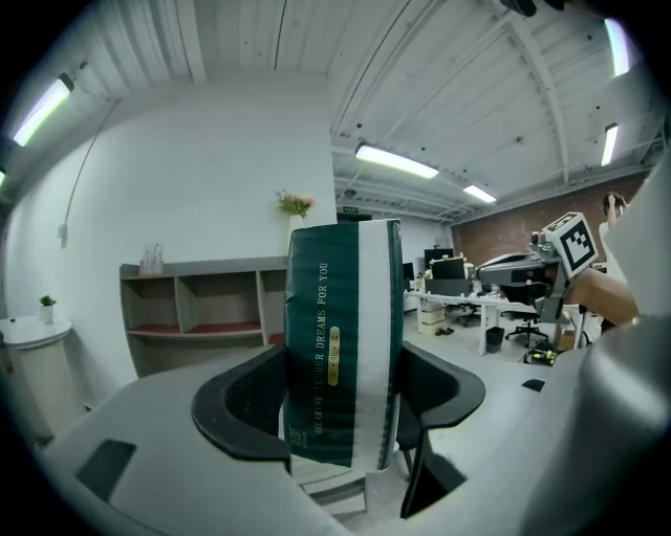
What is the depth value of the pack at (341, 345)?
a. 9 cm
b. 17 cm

a

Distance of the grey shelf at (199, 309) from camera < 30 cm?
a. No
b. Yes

a

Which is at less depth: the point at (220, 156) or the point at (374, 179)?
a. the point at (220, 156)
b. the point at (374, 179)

a

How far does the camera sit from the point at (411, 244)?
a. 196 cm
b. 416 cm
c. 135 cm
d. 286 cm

b

